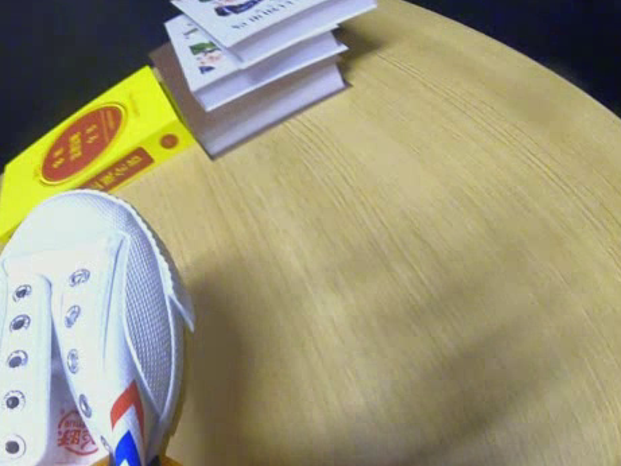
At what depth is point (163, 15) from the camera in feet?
1.93

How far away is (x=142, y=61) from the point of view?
0.63 meters

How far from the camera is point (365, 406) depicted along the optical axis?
230 mm

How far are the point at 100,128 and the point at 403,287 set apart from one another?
39.3 cm

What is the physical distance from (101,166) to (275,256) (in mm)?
228

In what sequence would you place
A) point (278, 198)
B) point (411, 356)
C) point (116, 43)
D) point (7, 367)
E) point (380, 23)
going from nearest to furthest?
point (7, 367)
point (411, 356)
point (278, 198)
point (380, 23)
point (116, 43)

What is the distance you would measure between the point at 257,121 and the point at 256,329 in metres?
0.23

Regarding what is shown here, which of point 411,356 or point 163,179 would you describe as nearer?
point 411,356

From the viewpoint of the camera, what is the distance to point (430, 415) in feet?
0.71

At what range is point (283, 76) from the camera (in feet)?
1.30

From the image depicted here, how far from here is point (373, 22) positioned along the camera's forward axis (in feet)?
1.66

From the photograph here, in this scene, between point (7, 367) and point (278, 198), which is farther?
point (278, 198)

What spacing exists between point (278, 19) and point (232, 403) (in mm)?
356

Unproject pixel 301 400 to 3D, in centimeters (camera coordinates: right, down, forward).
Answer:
(0.0, 10.9, 24.2)

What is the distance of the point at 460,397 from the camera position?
0.22 metres

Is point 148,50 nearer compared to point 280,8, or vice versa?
point 280,8

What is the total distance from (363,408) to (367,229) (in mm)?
139

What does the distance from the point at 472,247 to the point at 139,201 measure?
0.31 m

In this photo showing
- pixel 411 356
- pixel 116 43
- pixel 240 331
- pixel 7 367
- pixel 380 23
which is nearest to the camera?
pixel 7 367

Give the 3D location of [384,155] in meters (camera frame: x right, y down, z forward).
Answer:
(0.064, -0.071, 0.355)

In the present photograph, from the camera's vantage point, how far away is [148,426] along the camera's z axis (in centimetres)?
11.8

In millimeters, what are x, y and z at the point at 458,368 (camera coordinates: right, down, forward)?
(89, 80, 230)

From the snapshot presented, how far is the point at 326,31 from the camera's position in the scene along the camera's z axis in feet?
1.25
